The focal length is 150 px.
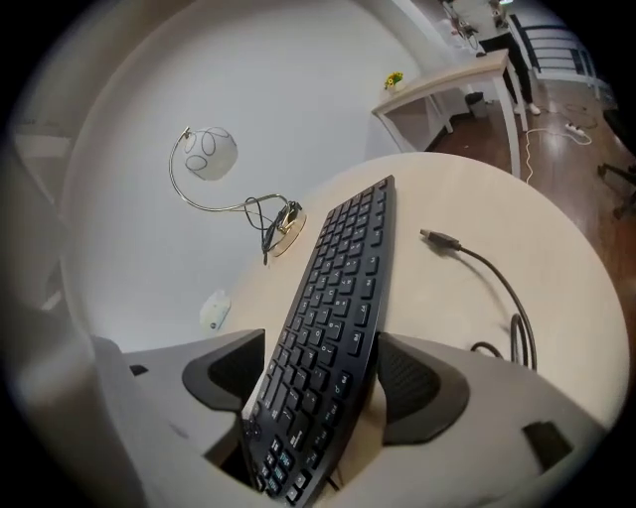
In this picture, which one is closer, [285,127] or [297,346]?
[297,346]

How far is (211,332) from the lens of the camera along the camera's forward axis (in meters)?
0.482

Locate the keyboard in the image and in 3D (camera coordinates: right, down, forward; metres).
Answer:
[333,297], at (0.014, 0.042, 0.144)

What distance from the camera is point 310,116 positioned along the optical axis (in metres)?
0.832

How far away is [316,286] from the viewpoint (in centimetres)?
17.6

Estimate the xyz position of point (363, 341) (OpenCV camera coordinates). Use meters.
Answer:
(0.034, 0.067, 0.104)

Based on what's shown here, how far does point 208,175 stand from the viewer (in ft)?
0.922

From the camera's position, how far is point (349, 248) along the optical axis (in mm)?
167

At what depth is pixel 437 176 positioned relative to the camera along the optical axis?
5.78 inches

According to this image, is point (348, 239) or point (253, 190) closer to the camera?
point (348, 239)

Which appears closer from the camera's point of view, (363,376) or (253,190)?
(363,376)

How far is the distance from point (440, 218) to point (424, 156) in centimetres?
15.5

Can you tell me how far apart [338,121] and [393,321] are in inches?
52.47

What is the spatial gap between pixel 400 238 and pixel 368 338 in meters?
0.102

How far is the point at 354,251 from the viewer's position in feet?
0.517

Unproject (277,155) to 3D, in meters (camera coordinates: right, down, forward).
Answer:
(-0.281, -0.674, 0.883)

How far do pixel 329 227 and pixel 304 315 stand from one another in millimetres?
127

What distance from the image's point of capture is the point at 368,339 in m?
0.106
